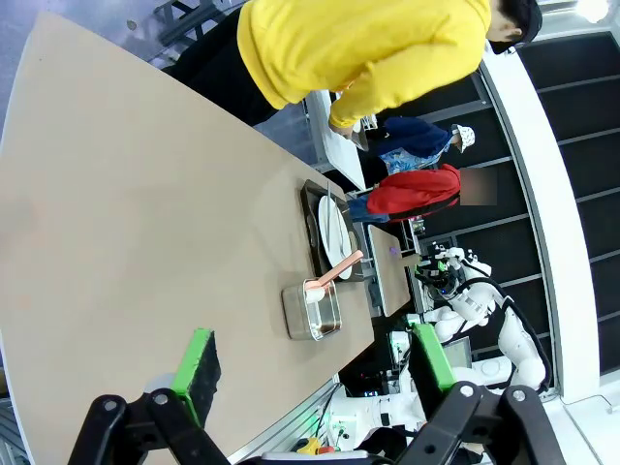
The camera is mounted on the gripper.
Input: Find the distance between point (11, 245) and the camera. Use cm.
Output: 23.7 centimetres.
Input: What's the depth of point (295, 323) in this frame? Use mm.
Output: 666 millimetres.
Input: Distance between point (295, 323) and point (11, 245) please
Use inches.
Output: 20.4 inches.
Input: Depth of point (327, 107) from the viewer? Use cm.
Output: 146.3 centimetres.
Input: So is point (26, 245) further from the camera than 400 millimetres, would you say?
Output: No.
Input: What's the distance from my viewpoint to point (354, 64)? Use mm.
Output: 832 millimetres.
